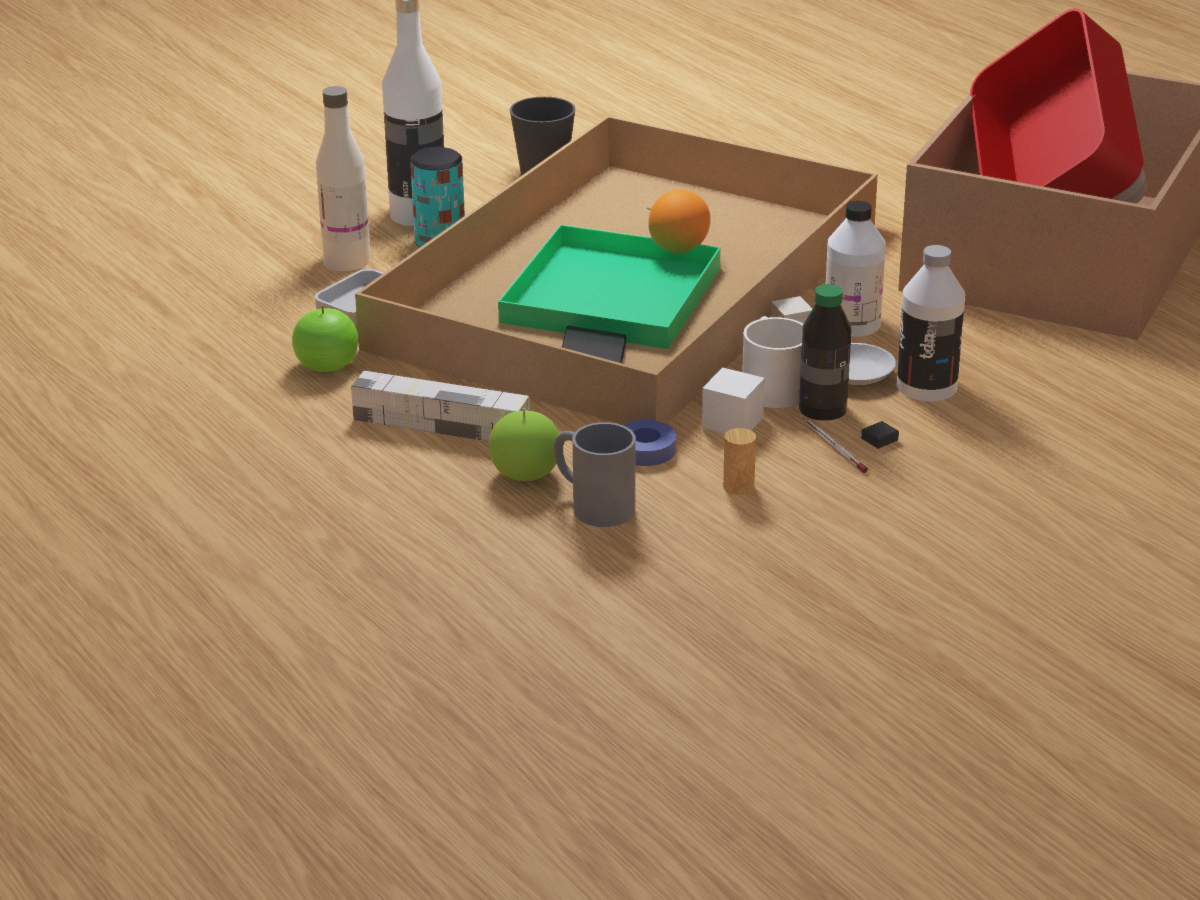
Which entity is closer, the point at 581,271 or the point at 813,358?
the point at 813,358

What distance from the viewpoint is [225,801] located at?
78.63 inches

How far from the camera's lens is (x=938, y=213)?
2.740m

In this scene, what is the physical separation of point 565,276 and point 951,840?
110.7 cm

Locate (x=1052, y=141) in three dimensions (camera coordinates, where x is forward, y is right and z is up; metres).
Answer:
(2.858, 0.568, 0.387)

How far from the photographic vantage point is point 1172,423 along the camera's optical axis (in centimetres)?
253.8

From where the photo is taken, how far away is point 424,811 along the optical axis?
1984 millimetres

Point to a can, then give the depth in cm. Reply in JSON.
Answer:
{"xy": [436, 191], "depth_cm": 286.6}

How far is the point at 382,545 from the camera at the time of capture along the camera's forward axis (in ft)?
7.679

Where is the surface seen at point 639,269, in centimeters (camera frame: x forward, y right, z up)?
(285.8, 5.0, 22.7)

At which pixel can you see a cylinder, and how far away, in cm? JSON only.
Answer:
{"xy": [739, 461], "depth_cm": 239.7}

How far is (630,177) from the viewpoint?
3101 millimetres

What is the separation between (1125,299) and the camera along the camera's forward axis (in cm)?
268.5

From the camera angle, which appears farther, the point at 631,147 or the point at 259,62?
the point at 259,62

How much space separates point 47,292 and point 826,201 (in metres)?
1.004

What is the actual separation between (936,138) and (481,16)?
1.083m

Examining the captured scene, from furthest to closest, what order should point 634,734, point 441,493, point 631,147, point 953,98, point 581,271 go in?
point 953,98, point 631,147, point 581,271, point 441,493, point 634,734

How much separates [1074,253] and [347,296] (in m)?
0.881

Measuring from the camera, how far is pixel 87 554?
7.646 ft
